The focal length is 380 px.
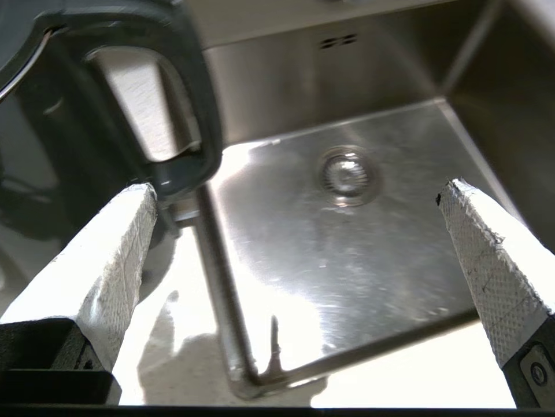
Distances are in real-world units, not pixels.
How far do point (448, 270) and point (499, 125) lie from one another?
0.244 m

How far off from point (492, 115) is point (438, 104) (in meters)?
0.111

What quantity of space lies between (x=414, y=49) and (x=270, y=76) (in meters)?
0.230

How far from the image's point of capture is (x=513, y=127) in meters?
0.580

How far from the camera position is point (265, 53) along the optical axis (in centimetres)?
50.1

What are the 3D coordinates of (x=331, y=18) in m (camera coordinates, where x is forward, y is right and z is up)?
(0.498, 0.071, 0.249)

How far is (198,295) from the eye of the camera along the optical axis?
0.320 m

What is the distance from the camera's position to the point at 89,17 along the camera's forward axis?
0.146 meters

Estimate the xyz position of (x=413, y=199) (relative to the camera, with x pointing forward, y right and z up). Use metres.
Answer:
(0.623, 0.223, 0.015)

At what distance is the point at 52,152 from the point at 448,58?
0.631 meters

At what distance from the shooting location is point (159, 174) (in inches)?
10.42

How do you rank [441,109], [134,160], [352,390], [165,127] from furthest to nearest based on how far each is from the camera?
[441,109] > [165,127] > [352,390] > [134,160]

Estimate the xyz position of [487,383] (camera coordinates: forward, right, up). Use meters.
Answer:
(0.297, 0.165, -0.138)

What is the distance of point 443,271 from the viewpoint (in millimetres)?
572

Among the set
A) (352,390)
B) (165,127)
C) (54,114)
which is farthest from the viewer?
(165,127)

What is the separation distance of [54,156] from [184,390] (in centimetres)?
20.0

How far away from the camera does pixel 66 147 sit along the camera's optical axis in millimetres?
179

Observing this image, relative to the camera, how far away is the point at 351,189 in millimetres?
627

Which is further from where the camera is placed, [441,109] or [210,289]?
[441,109]

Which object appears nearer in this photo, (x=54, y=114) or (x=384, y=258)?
(x=54, y=114)

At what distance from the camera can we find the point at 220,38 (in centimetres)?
46.6

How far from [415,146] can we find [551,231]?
24.0 centimetres

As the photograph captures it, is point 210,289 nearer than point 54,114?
No
